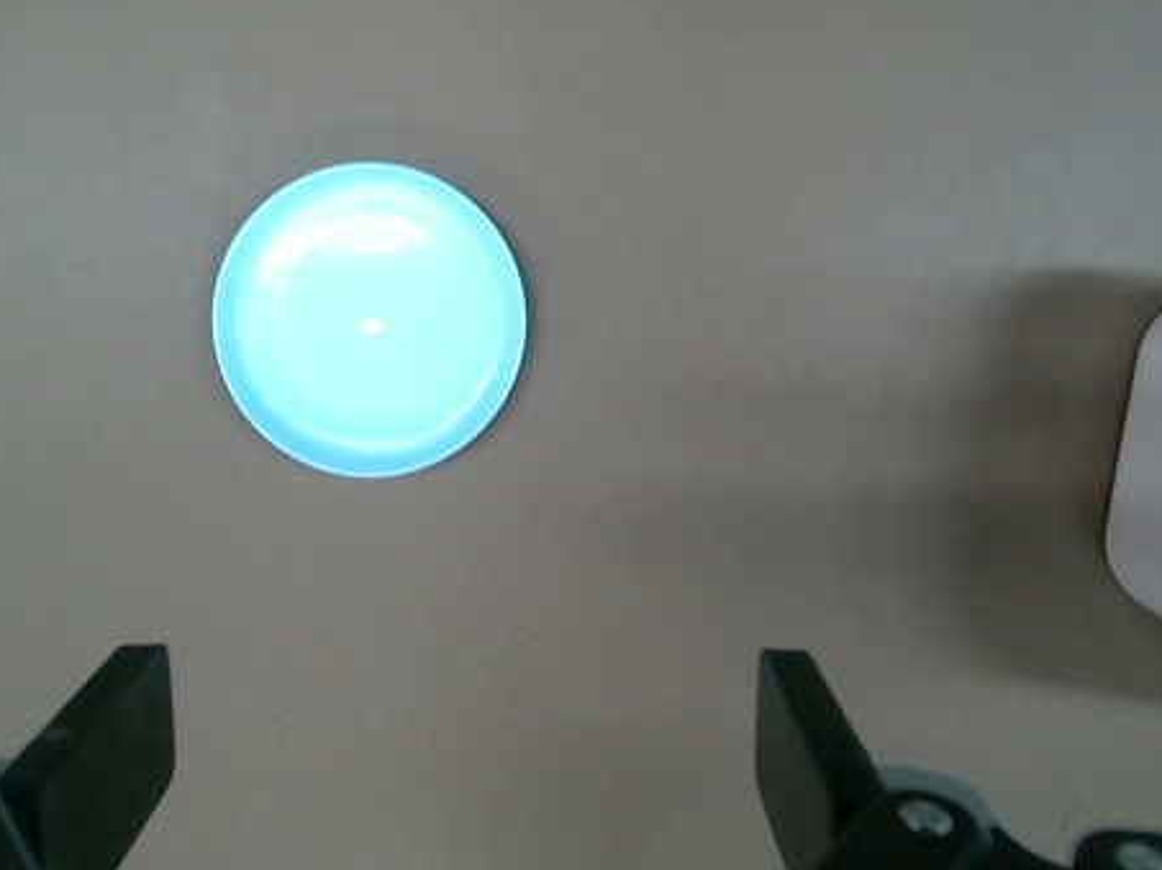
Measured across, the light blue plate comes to 18.4cm.
